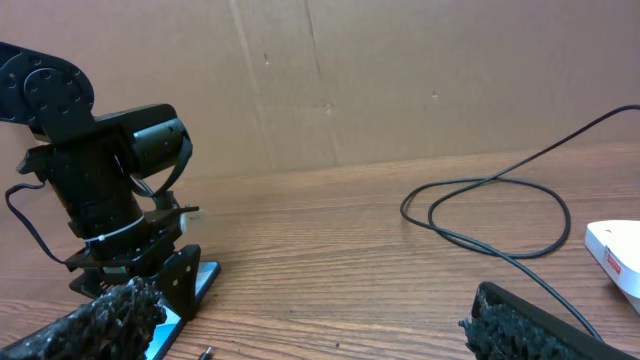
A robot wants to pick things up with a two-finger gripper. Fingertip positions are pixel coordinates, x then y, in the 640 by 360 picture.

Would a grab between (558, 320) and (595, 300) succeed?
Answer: No

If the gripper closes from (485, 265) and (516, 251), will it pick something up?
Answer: Yes

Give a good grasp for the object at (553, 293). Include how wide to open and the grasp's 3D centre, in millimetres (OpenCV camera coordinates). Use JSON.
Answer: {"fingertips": [[487, 262], [506, 250]], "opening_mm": 28, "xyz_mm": [188, 81, 338]}

